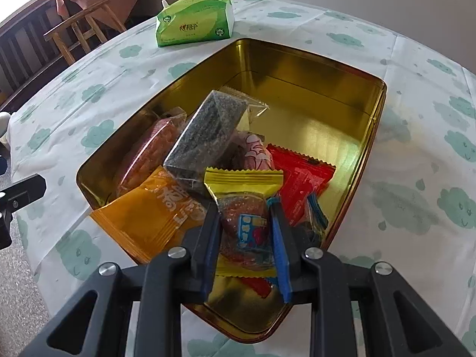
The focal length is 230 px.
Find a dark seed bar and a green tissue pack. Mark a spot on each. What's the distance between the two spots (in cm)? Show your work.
Dark seed bar: pixel (207, 139), depth ~ 13.3 cm
Green tissue pack: pixel (194, 22), depth ~ 33.9 cm
Difference across the image ~ 21.1 cm
Depth difference = 33.9 - 13.3 = 20.6 cm
Distance = sqrt(difference across the image**2 + depth difference**2) = sqrt(21.1**2 + 20.6**2) = 29.5 cm
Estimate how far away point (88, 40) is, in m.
0.876
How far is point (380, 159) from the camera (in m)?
0.193
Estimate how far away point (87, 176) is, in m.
0.156
